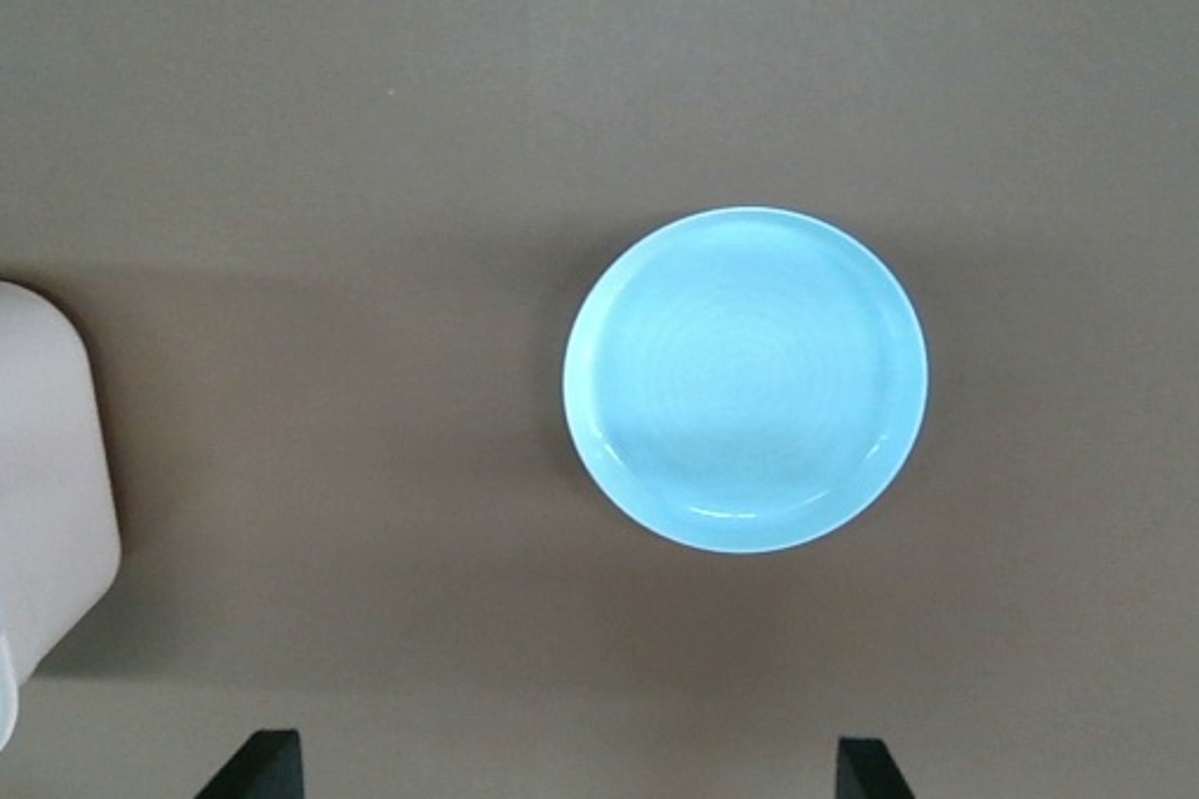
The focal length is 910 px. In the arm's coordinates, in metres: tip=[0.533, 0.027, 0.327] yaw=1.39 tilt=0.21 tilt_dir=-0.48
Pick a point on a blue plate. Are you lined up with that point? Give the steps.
Blue plate: pixel (748, 384)
Where the gripper would land: (649, 346)
Error right in the image ≈ 0.053 m
Error up in the image ≈ -0.021 m
Image right, in the arm's axes = (cos(yaw), sin(yaw)) = (cos(1.39), sin(1.39)) = (0.180, 0.984)
Image up, in the arm's axes = (-sin(yaw), cos(yaw)) = (-0.984, 0.180)
Move = error right × image right + error up × image up = 0.053 × (0.180, 0.984) + (-0.021) × (-0.984, 0.180) = (0.030, 0.048) m
Target = tip + move = (0.533, 0.027) + (0.030, 0.048) = (0.563, 0.075) m
Distance to move = √(0.030² + 0.048²) = 0.057 m
Lined up (within 0.02 m)? 0.057 ≥ 0.02, so no
